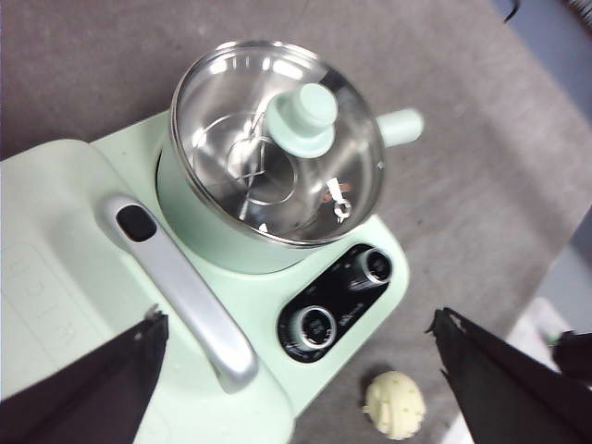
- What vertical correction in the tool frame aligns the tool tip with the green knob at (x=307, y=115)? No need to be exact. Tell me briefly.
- Shift 0.04m up.
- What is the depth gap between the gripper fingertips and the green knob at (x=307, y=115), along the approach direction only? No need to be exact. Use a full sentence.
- Measured along the approach axis, the fingertips are short of the green knob at (x=307, y=115) by 0.15m.
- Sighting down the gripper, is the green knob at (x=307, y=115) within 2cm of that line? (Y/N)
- N
